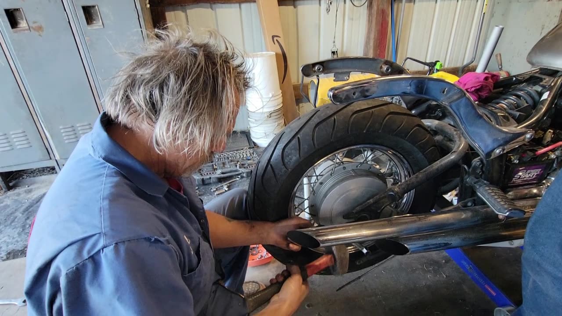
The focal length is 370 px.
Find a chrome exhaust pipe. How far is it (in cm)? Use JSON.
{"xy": [400, 226], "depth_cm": 93.9}
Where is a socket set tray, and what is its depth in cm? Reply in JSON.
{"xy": [228, 166], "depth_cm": 193.0}
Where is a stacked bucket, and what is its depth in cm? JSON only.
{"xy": [263, 99], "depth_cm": 196.9}
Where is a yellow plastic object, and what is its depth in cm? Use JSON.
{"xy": [331, 84], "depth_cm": 192.0}
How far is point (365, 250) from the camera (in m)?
1.10
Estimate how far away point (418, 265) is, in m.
1.31
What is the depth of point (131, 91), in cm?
74.2
